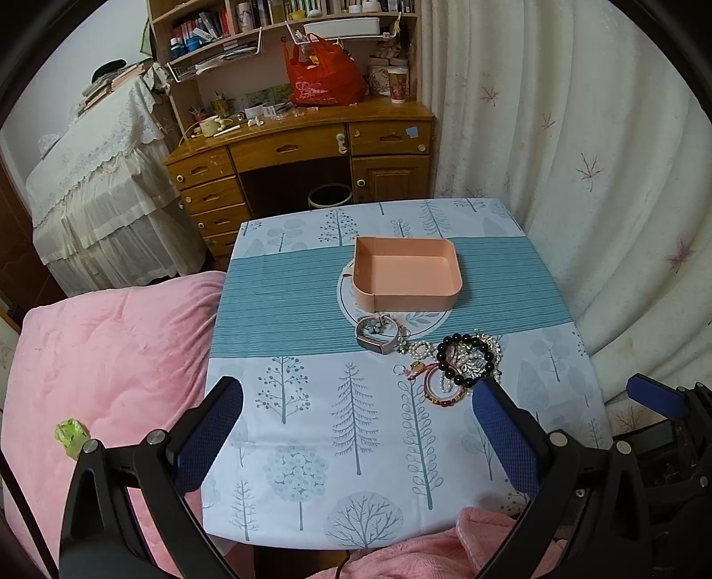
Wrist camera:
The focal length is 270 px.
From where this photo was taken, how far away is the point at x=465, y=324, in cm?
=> Roughly 42.0 cm from the viewpoint.
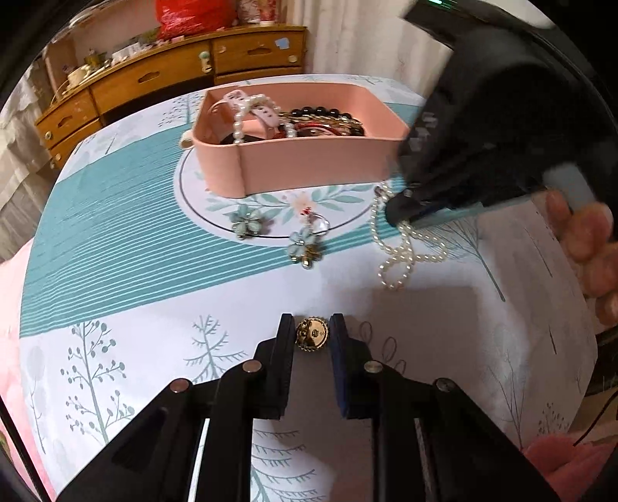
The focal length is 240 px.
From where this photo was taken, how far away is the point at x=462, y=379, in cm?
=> Roughly 11.7 cm from the viewpoint.
